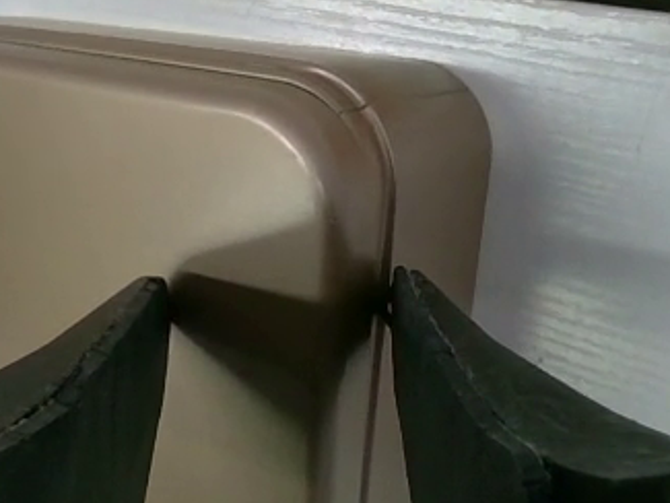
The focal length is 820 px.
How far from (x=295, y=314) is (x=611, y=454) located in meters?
0.076

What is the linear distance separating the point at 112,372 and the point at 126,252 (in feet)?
0.174

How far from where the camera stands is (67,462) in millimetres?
88

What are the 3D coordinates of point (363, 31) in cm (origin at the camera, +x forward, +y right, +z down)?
(19.7, 0.7, -5.4)

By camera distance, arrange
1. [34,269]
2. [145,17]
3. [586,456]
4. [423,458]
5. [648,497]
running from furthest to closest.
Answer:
[145,17] → [34,269] → [423,458] → [586,456] → [648,497]

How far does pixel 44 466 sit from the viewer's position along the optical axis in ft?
0.265

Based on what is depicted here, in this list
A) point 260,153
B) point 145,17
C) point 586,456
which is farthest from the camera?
point 145,17

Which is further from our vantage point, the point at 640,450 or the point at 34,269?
the point at 34,269

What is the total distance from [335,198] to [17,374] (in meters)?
0.056

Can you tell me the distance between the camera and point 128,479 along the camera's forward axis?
117 millimetres

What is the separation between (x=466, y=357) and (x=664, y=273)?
9.0 centimetres

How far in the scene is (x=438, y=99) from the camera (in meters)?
0.168

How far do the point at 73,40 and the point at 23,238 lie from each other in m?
0.046

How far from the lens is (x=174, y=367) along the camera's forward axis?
0.514 feet

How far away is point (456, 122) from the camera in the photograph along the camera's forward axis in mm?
171

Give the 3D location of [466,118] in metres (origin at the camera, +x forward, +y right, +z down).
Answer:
(0.176, 0.028, -0.029)

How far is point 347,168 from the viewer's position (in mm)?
133

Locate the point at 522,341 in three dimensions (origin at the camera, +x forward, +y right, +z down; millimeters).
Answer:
(195, 44, 21)

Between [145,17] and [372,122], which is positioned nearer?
[372,122]

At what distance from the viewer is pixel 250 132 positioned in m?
0.135

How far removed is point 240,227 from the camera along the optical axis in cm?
14.0

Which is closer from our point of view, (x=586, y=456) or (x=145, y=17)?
(x=586, y=456)

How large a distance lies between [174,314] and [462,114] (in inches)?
2.91
